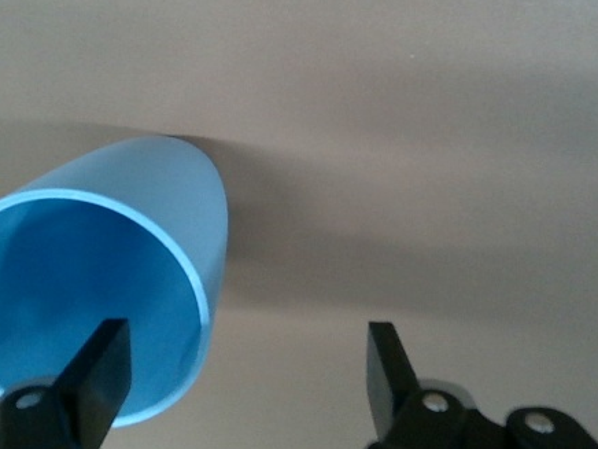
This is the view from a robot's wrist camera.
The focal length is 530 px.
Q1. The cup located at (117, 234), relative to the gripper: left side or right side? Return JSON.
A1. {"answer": "left"}

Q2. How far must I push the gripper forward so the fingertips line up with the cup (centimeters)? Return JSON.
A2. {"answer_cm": 7.9}

